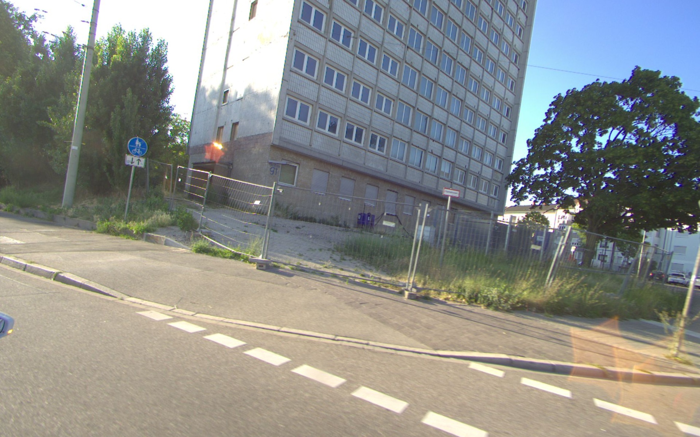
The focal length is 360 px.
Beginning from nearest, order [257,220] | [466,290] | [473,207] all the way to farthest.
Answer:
[466,290]
[257,220]
[473,207]

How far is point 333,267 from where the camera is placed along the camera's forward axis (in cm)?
1003

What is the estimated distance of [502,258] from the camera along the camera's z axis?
12.3 m

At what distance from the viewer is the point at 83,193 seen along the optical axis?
1804 cm

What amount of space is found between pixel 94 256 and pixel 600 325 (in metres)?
11.4

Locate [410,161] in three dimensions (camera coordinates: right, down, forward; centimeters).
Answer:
(500, -548, 3046)

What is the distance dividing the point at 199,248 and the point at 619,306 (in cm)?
1145

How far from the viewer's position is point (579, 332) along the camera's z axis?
7.14 metres

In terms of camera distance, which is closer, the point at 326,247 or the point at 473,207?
the point at 326,247

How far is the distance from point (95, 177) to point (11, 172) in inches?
324

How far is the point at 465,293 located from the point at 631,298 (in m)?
5.53

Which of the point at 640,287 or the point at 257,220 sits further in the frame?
the point at 257,220

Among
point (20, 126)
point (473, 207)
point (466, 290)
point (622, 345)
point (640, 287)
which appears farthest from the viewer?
point (473, 207)

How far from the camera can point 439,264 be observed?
33.9 feet

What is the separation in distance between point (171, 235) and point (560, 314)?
1078 centimetres

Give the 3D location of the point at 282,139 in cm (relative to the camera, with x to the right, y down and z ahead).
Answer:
(-395, -485, 2045)

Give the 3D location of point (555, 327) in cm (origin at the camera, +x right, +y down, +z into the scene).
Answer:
(413, 193, 729)

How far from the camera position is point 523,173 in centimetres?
2269

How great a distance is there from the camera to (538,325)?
715 cm

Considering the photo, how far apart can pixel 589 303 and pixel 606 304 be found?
1.70 feet

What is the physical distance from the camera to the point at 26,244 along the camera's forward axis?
8.74 m

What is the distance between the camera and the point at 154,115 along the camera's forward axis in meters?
17.6

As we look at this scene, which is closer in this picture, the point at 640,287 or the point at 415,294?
the point at 415,294
